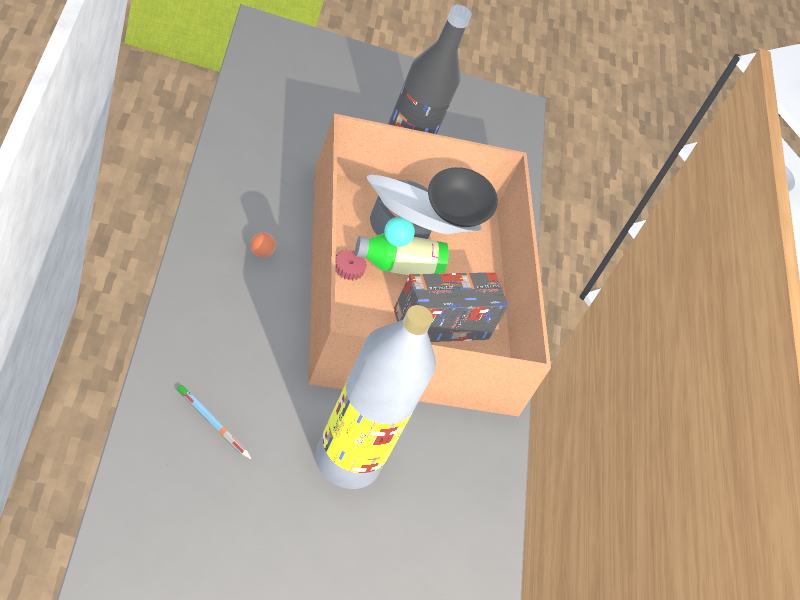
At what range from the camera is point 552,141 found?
3646mm

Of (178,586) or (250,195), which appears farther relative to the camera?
(250,195)

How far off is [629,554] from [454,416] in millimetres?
505

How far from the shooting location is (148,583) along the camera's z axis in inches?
58.75

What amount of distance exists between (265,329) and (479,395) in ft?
0.999

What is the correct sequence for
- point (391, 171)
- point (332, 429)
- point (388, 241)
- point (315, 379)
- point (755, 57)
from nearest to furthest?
point (332, 429)
point (315, 379)
point (388, 241)
point (391, 171)
point (755, 57)

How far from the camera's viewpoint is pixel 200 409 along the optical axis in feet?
5.405

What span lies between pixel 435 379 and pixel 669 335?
2.006ft

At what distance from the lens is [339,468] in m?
1.620

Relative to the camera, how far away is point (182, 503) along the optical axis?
156.8 cm

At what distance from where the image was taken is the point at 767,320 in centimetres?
182.9

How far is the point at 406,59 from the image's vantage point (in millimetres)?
2205

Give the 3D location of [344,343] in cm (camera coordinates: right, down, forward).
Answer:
(-7.1, 5.6, 166.1)

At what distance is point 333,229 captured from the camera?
5.742 feet

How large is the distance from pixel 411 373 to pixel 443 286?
0.341 m

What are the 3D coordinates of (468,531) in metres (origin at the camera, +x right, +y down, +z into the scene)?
(0.088, 0.297, 1.662)

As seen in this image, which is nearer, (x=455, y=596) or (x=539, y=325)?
(x=455, y=596)
